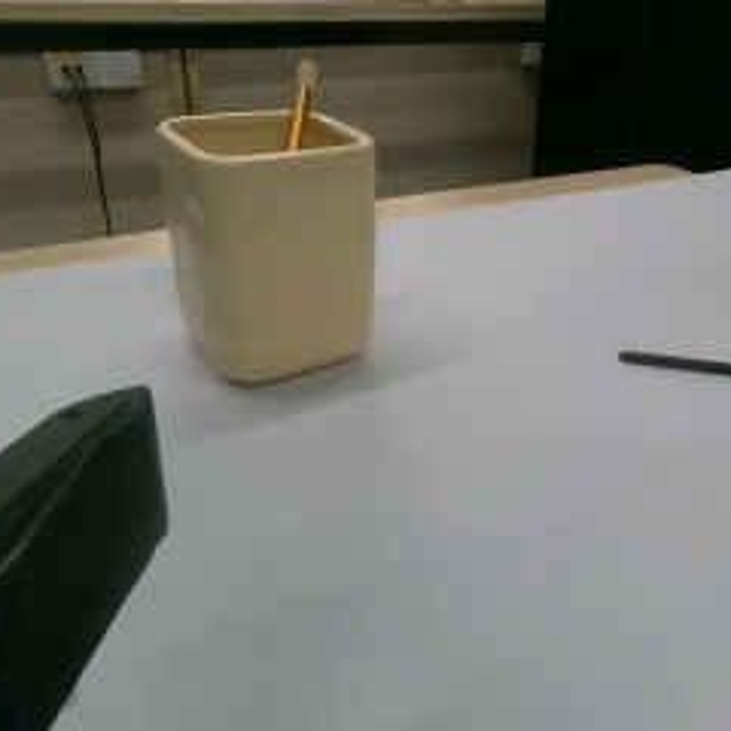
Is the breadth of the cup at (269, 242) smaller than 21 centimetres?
Yes
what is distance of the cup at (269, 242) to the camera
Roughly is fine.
Maybe 28 centimetres.
